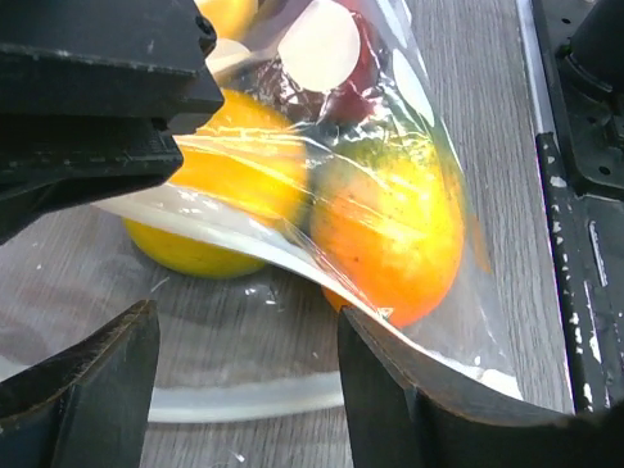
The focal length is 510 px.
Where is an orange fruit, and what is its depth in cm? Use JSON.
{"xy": [387, 216], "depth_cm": 16.0}
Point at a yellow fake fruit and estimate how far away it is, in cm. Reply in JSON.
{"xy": [244, 158], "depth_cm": 15.7}
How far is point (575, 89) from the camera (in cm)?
30.2
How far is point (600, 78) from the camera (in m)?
0.295
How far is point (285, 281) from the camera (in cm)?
21.8
